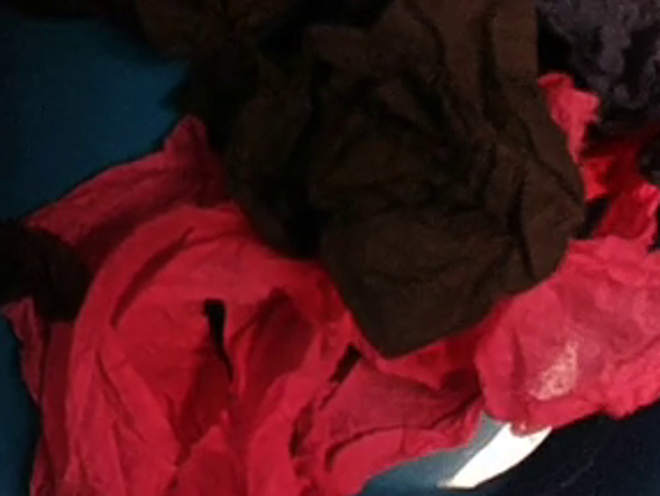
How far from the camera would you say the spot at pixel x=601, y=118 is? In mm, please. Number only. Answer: 92
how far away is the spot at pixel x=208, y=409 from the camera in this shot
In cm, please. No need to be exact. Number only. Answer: 9
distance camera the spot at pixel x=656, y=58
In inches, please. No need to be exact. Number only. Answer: 3
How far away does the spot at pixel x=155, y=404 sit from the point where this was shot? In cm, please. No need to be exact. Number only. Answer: 9
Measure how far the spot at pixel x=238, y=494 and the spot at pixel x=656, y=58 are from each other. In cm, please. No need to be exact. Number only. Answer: 7
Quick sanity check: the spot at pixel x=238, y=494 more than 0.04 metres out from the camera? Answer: yes
